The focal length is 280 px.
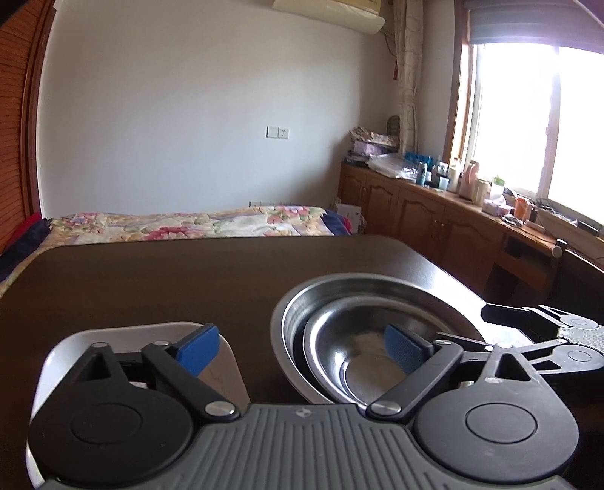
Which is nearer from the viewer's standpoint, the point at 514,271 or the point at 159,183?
the point at 514,271

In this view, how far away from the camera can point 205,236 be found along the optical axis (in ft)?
3.61

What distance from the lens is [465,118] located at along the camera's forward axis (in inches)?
60.43

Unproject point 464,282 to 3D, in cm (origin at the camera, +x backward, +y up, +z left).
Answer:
(-125.1, -9.9, -79.1)

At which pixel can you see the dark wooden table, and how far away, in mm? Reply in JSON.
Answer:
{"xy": [159, 278], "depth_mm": 313}

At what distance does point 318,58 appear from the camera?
5.773ft

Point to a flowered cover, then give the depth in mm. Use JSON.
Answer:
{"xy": [189, 222], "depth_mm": 1205}

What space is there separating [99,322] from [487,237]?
1.39 metres

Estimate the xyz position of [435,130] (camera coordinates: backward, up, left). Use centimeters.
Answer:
(-171.9, 95.6, -93.5)

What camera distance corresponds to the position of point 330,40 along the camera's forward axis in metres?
1.70

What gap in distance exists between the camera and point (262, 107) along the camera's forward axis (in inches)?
71.56

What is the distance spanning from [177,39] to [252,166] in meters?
1.17

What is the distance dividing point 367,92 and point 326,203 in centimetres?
104.9

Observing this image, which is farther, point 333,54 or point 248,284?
point 333,54

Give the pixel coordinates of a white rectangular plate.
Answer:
(64, 351)

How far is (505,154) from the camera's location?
1.37m

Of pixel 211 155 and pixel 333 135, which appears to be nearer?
pixel 211 155

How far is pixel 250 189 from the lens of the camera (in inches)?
81.59

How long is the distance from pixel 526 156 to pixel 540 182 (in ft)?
0.67

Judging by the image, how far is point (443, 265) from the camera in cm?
137.4
